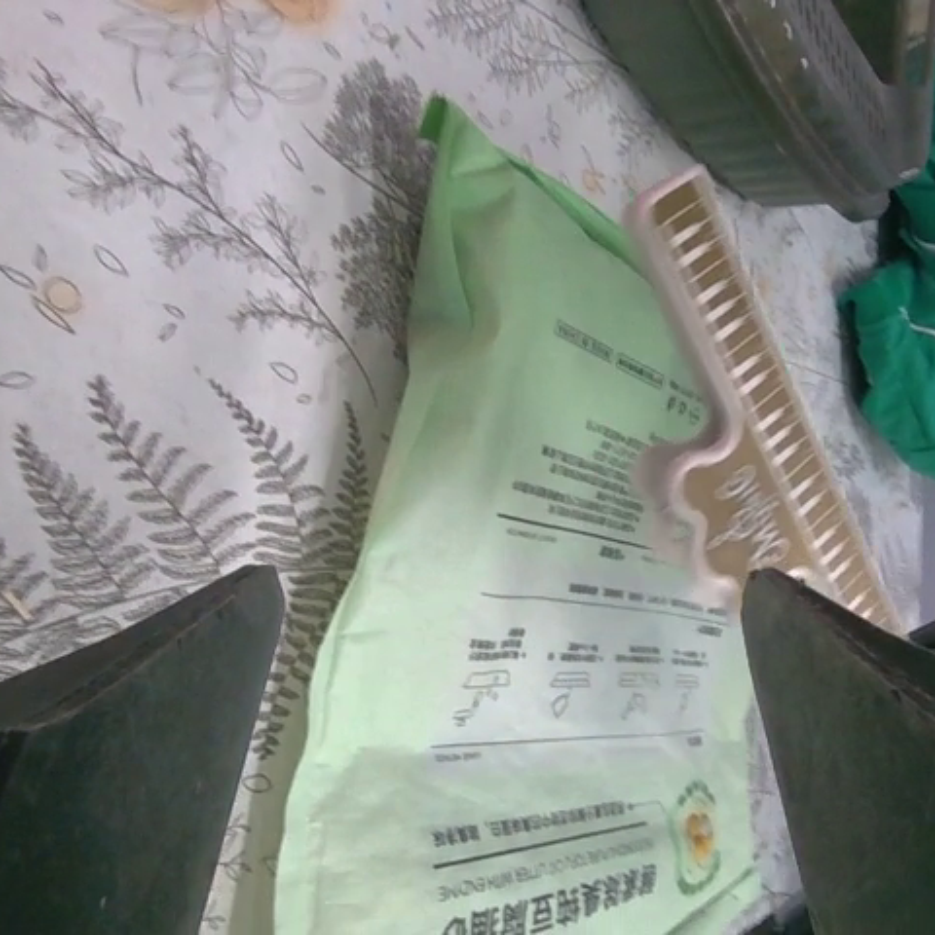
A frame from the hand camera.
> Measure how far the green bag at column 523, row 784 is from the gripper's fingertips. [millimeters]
160 millimeters.
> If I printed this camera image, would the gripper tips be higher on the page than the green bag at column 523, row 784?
Yes.
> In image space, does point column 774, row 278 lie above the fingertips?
Yes.
